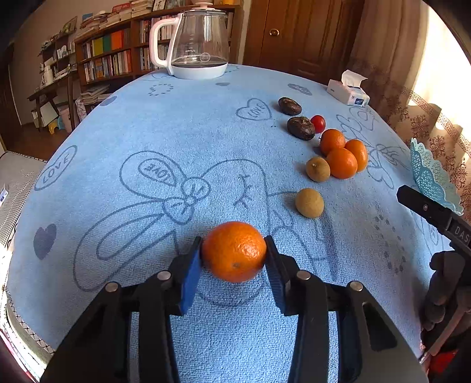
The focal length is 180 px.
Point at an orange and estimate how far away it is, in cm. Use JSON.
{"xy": [234, 247], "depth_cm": 9.7}
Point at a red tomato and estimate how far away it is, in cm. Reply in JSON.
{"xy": [318, 120], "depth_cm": 24.0}
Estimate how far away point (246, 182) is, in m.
0.17
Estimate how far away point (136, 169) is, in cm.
16.3
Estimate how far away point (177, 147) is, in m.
0.19
